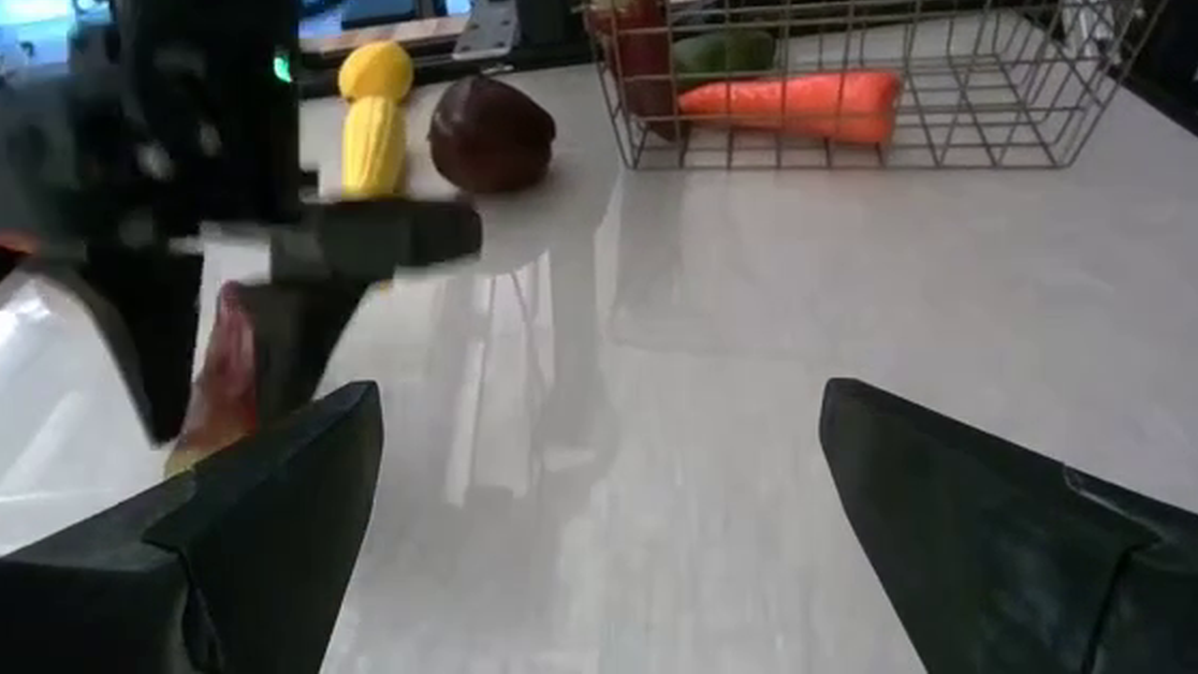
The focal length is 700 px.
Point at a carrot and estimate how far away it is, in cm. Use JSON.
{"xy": [834, 106], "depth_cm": 38.7}
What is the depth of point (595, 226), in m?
0.39
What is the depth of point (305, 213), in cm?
21.4
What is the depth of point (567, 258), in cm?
37.3
